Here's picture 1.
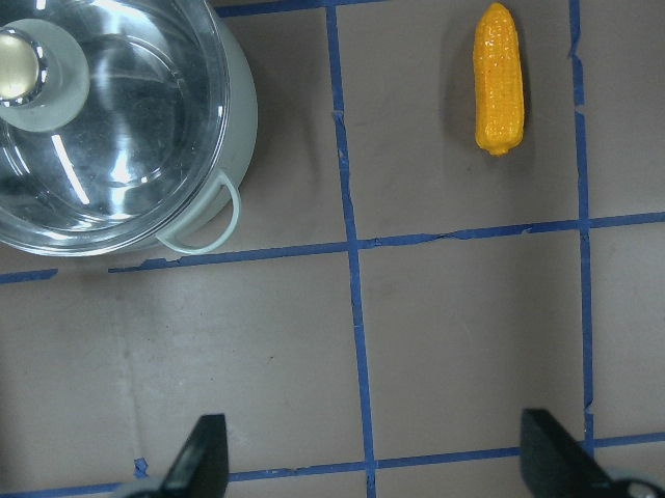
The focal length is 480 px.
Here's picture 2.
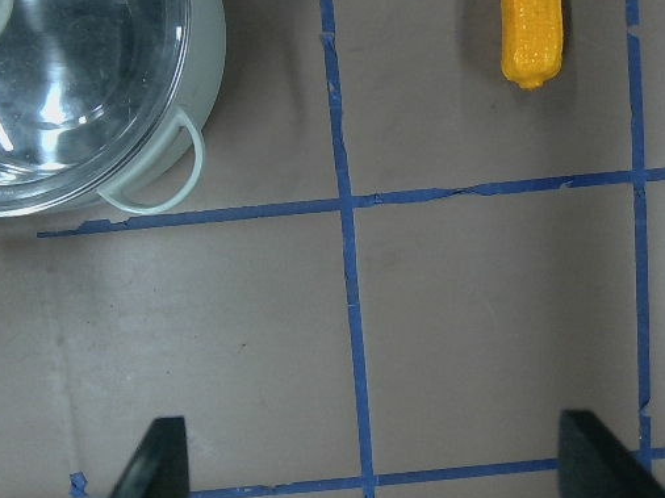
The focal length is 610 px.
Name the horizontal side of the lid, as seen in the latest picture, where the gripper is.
right
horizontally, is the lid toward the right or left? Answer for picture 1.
left
